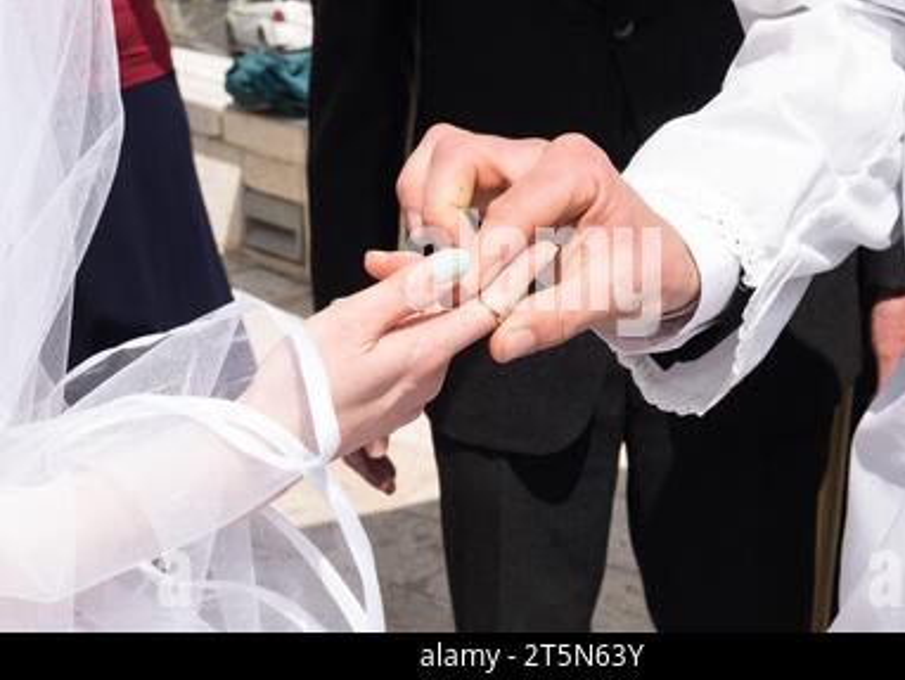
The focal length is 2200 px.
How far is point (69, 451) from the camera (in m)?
1.457
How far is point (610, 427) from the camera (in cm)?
218.1
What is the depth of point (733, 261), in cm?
164.2
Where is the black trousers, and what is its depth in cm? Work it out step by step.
Pixel: (676, 508)
Opposite edges: (448, 555), (823, 465)
Size in the image = √((823 - 448)² + (555 - 465)²) = 386 px
Physical size ≈ 39.0 cm
Distance from the camera = focal length · physical size / size in the image = 2200 · 39.0 / 386 = 222.3 cm
